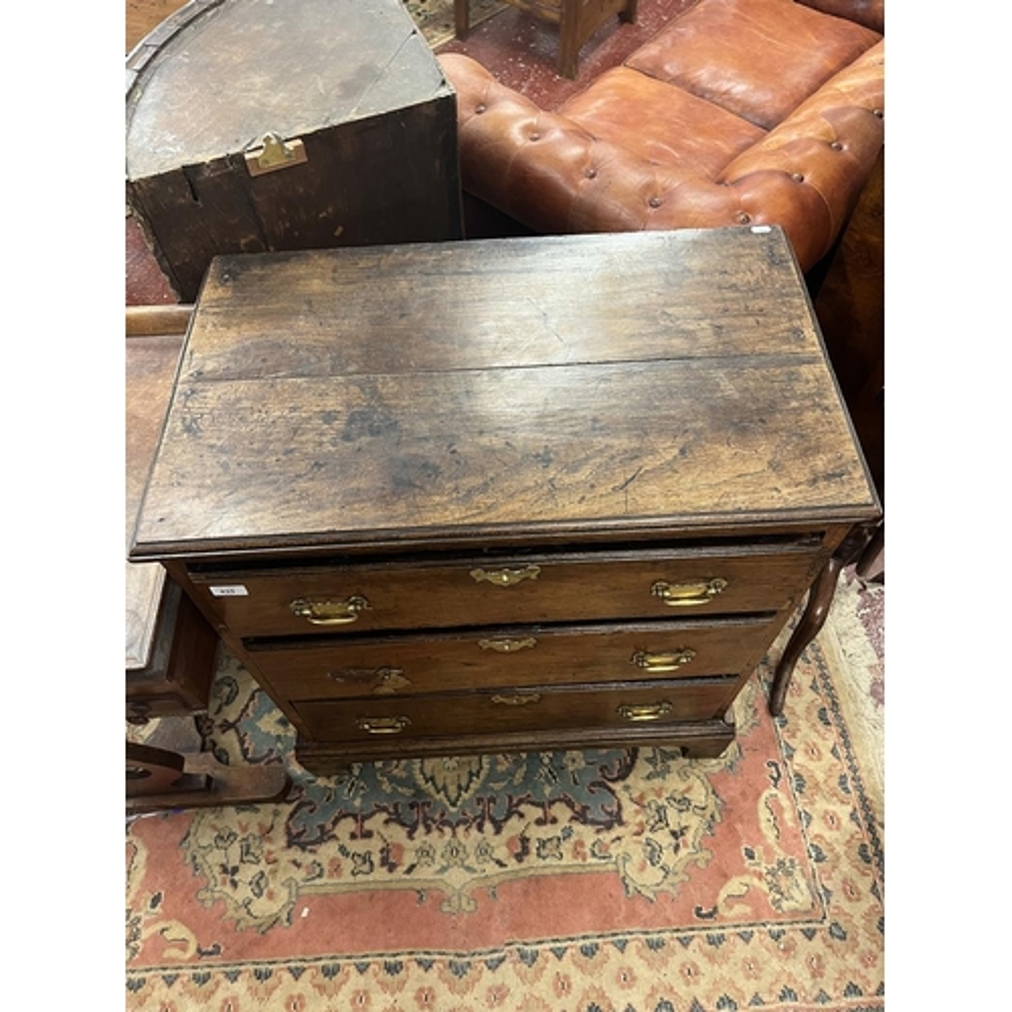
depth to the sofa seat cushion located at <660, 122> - 2.35 meters.
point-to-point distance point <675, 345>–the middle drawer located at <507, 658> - 0.54 meters.
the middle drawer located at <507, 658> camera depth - 1.58 meters.
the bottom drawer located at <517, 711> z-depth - 1.78 meters.
